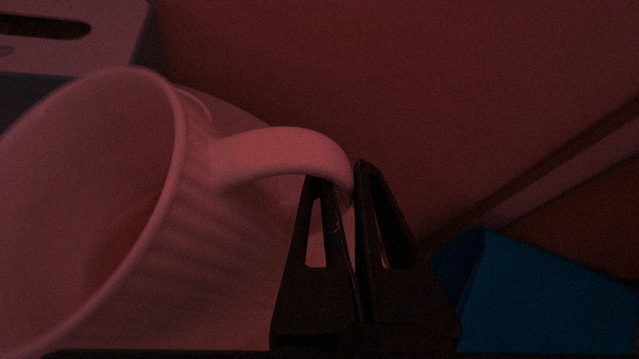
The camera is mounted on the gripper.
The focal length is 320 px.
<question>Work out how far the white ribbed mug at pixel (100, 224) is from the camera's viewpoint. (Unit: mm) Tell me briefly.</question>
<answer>Maybe 138 millimetres.</answer>
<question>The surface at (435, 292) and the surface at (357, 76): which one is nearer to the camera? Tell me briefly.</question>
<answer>The closer one is the surface at (435, 292).</answer>
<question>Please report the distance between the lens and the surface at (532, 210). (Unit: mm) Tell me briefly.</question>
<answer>Around 495 millimetres.</answer>
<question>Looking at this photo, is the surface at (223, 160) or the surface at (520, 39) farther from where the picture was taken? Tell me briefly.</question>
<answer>The farther one is the surface at (520, 39).</answer>
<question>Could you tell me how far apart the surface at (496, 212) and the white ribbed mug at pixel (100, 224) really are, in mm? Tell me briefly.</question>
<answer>The distance is about 531 millimetres.</answer>
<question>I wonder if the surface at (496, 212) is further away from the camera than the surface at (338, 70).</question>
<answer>Yes</answer>
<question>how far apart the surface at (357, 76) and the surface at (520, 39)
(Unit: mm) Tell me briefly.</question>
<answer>About 160 millimetres apart.</answer>
